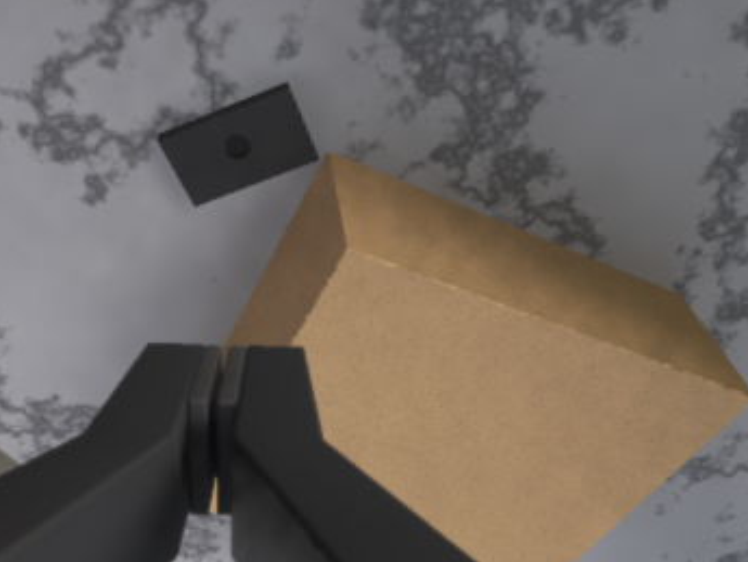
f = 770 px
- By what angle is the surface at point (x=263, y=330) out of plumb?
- ~0 deg
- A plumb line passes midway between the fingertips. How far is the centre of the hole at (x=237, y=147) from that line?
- ~10.3 centimetres
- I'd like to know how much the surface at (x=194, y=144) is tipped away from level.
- ~0 deg
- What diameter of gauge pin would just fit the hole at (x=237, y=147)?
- ~1.4 centimetres
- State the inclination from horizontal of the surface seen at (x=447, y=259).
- ~90 deg
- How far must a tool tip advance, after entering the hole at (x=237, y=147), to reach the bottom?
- ~0.6 centimetres
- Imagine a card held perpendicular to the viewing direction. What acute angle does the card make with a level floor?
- ~37 deg
